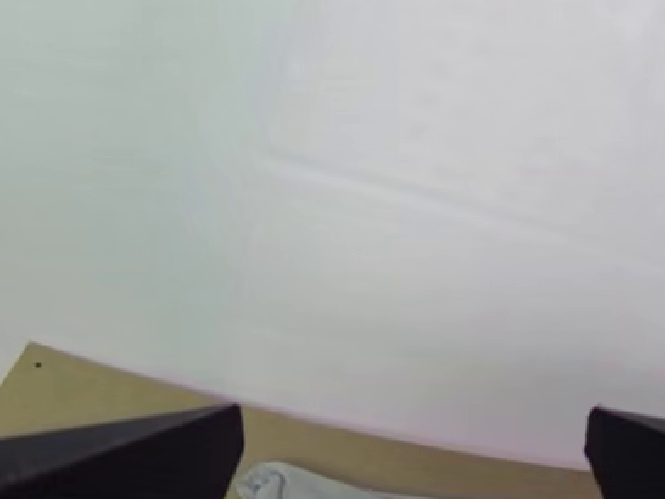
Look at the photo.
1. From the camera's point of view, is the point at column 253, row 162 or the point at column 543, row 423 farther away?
the point at column 543, row 423
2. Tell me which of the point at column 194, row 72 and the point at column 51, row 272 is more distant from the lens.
the point at column 51, row 272
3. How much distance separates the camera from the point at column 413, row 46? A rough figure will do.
approximately 0.39 metres
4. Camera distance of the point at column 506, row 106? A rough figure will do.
approximately 0.40 metres
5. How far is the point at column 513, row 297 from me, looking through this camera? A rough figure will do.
approximately 0.48 metres
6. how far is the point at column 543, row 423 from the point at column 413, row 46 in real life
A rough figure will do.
approximately 0.39 metres
